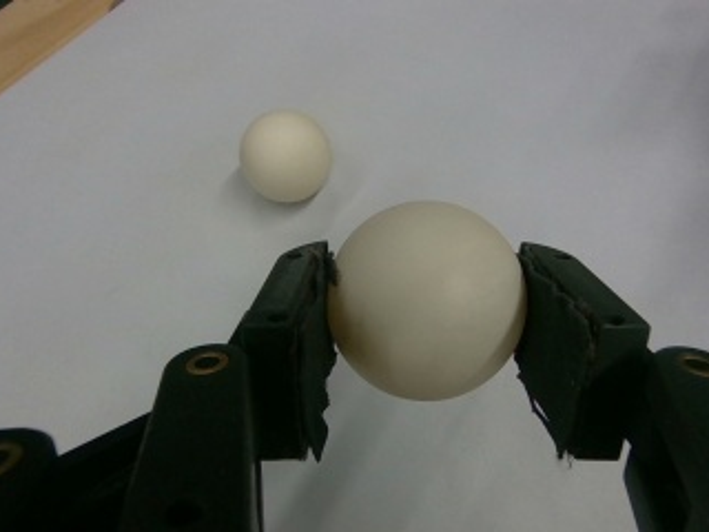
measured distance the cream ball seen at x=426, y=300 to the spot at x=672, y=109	23.9 cm
